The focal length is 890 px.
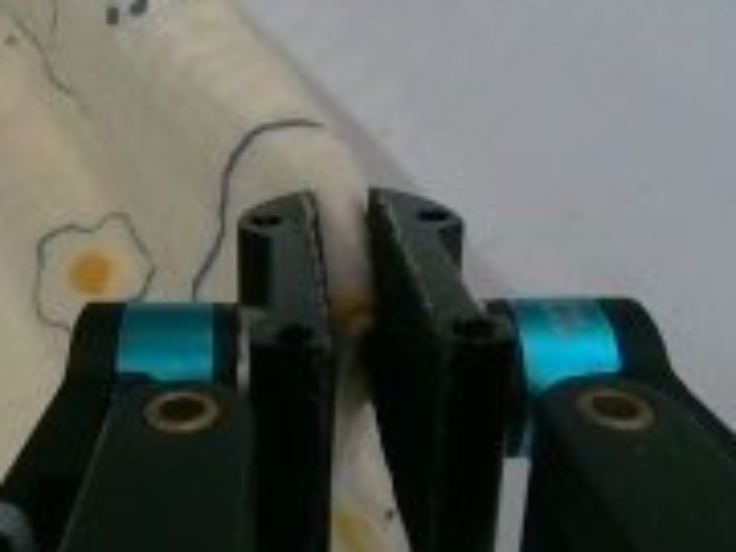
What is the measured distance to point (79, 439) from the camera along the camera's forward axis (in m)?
0.073

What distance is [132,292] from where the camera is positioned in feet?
0.571

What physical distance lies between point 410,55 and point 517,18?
0.94 inches

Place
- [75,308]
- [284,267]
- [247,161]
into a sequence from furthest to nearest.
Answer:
[75,308] > [247,161] > [284,267]

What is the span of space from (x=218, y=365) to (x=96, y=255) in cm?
10.8

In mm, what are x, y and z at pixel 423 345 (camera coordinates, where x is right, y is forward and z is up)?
(5, 83, -6)

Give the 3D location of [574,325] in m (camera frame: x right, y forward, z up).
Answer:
(0.019, 0.085, -0.004)

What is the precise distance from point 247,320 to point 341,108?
4.50 inches

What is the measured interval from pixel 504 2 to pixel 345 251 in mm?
108

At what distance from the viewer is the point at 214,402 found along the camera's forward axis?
0.069 metres

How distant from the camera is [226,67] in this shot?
13.9 cm

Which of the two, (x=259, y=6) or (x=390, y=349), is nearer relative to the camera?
(x=390, y=349)

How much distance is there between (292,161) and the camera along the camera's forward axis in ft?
0.396

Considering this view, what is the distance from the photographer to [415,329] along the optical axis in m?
0.087

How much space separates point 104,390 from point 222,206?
0.064 m

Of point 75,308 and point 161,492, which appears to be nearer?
point 161,492

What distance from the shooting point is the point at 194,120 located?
140 millimetres

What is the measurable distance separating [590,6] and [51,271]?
12.7 cm

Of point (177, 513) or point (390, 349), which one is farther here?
point (390, 349)

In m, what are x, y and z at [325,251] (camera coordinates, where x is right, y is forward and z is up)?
(-0.006, 0.112, 0.003)

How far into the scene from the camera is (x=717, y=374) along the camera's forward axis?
0.154 metres

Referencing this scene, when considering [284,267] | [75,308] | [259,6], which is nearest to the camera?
[284,267]

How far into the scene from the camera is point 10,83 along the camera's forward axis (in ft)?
0.673
